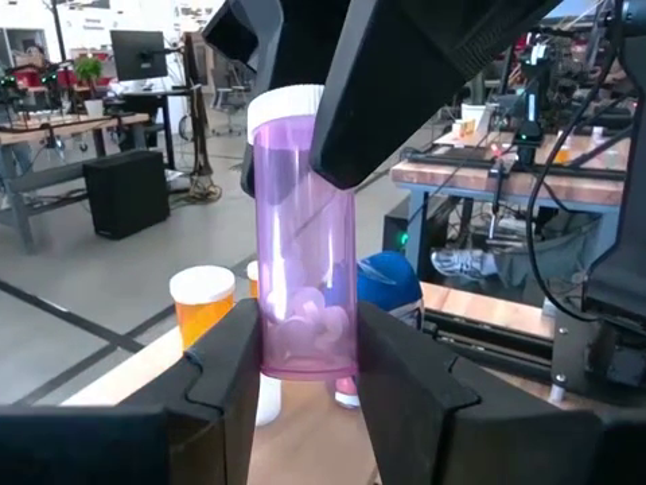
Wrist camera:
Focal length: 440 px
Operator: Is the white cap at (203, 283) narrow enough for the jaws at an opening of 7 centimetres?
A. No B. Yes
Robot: B.
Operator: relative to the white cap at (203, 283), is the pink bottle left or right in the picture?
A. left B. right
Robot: B.
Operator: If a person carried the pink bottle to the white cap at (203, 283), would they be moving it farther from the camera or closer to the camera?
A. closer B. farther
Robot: B.
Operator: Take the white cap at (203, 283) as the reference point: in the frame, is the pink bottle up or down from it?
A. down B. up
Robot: B.
